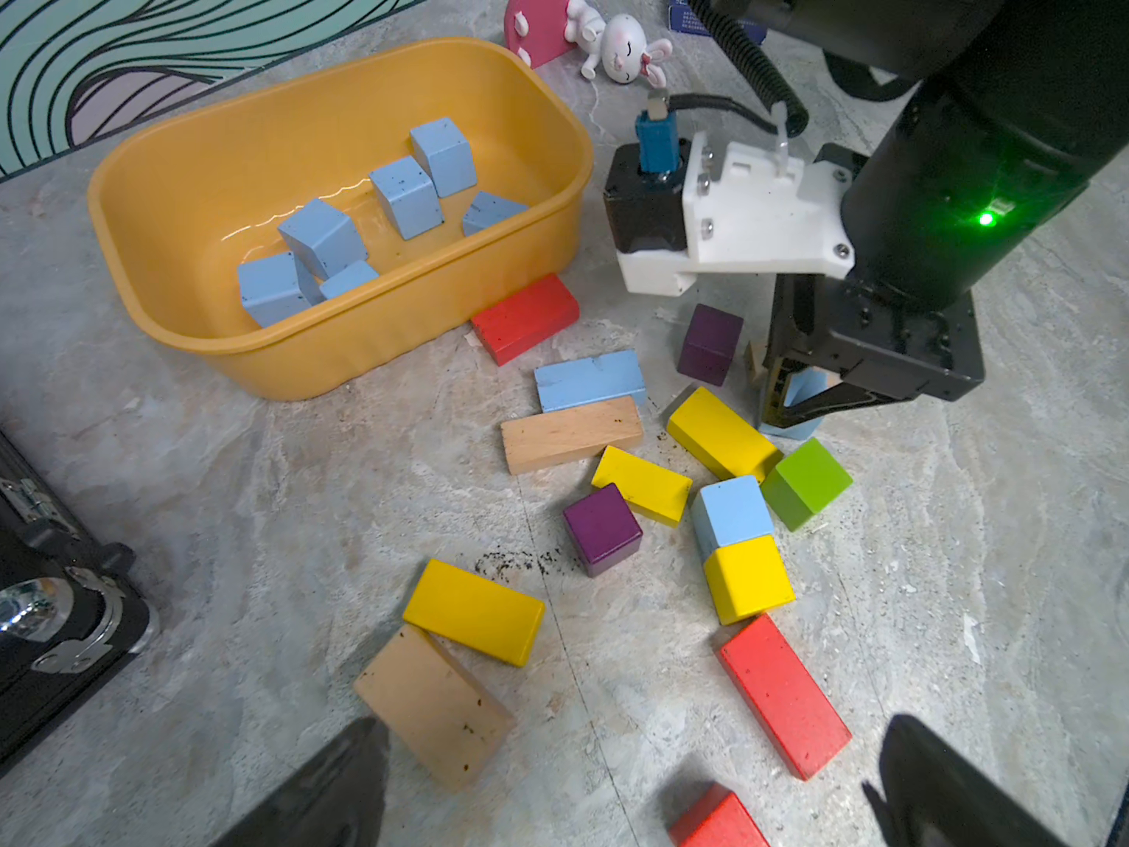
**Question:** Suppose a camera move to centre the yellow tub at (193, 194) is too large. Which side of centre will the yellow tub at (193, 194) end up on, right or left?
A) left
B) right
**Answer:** B) right

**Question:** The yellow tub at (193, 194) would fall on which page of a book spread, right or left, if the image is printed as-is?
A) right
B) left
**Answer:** B) left

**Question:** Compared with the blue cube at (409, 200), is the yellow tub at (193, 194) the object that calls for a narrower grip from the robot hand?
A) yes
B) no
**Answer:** B) no

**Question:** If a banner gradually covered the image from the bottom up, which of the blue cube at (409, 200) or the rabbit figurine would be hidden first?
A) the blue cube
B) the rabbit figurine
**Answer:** A) the blue cube

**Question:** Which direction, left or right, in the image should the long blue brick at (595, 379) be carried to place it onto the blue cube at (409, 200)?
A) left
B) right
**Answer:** A) left

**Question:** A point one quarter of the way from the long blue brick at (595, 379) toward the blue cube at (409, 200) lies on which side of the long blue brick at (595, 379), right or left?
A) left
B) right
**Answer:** A) left

